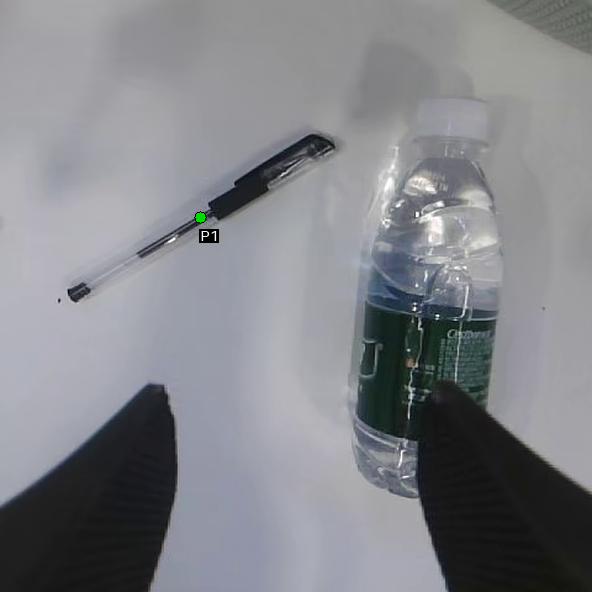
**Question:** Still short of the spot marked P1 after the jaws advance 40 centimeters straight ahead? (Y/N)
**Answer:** N

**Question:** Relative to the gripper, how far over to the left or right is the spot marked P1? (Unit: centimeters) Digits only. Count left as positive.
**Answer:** +4.4

